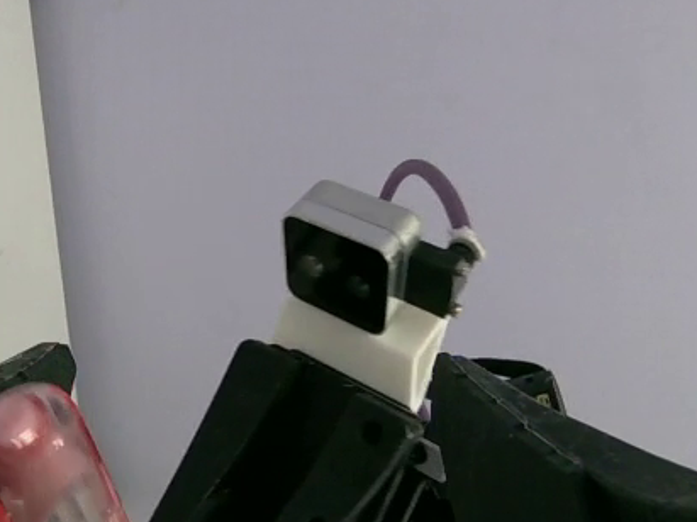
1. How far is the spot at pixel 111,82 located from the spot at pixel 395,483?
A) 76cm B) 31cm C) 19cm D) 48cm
A
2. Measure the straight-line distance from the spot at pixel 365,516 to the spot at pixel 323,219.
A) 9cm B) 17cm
A
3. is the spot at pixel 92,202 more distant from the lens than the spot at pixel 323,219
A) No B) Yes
B
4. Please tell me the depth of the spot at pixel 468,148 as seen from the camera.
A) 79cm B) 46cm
A
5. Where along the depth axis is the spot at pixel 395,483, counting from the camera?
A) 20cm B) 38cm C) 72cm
A
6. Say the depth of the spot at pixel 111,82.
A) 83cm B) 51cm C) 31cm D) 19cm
A
